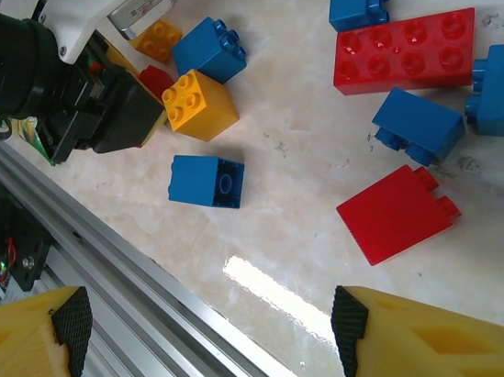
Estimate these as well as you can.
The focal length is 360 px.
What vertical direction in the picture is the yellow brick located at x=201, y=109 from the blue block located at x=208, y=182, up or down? Up.
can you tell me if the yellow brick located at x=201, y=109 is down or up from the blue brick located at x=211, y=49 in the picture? Down.
